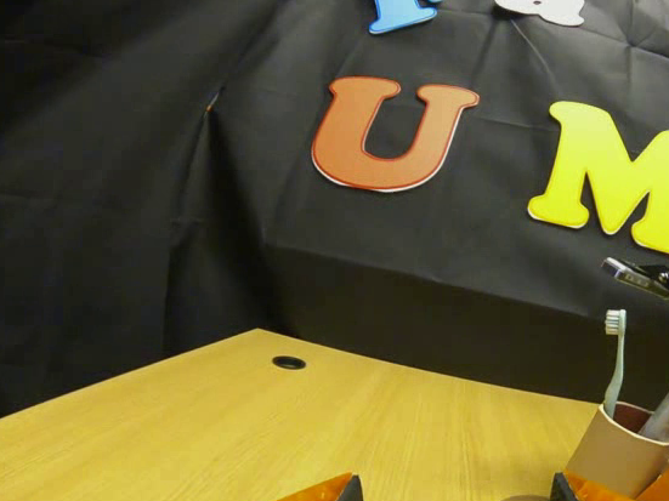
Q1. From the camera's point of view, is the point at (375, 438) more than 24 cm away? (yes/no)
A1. yes

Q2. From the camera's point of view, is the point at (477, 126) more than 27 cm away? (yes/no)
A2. yes

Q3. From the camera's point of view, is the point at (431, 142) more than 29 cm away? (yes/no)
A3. yes

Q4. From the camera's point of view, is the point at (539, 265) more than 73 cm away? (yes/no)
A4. no

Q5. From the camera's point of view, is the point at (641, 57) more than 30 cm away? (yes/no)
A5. yes

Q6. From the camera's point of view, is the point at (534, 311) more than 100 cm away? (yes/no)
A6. no

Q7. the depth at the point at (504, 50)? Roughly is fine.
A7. The depth of the point at (504, 50) is 67 cm.

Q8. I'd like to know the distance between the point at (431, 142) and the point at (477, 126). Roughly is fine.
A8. The segment joining the point at (431, 142) and the point at (477, 126) has a length of 9 cm.

